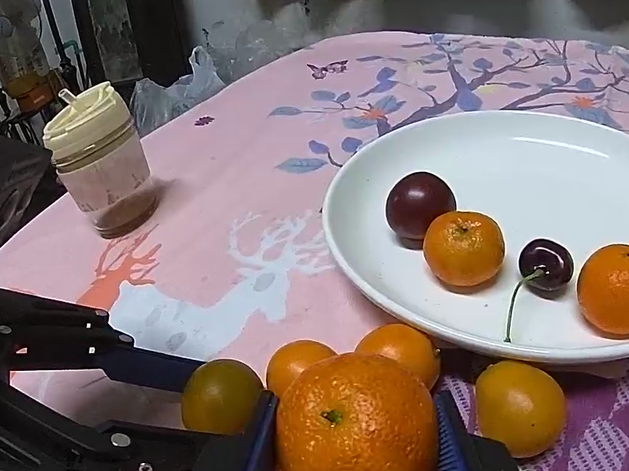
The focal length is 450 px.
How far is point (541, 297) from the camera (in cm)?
22.2
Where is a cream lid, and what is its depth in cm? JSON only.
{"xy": [94, 115], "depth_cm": 29.0}
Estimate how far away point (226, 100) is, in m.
0.544
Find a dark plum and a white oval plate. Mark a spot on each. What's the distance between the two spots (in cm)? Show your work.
Dark plum: at (420, 196), depth ≈ 24.8 cm
White oval plate: at (578, 183), depth ≈ 29.3 cm
Offset in the image plane ≈ 12.9 cm
Depth offset = 29.3 − 24.8 = 4.5 cm
Distance = √(offset in the image plane² + depth offset²) = √(12.9² + 4.5²) = 13.7 cm
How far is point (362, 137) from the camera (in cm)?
40.4
